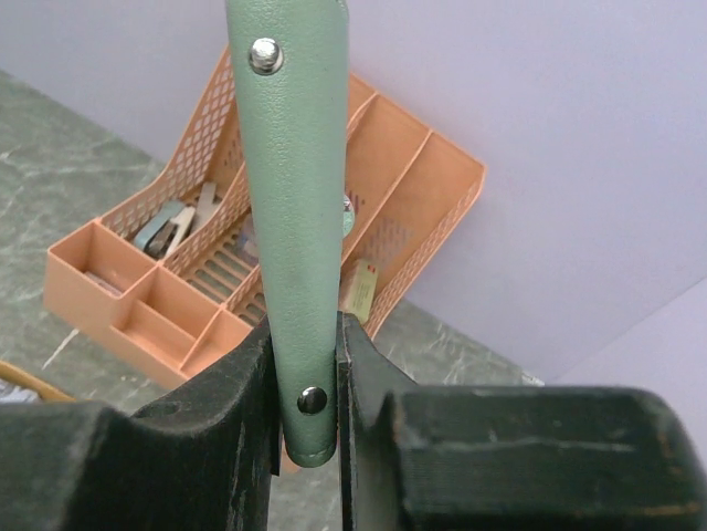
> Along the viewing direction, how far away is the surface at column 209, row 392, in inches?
3.3
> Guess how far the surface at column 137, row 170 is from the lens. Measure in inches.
27.1
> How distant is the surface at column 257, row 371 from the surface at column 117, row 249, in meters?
0.462
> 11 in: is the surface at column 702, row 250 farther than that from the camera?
yes
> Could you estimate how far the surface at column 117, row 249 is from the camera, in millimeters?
497
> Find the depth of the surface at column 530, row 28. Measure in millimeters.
529
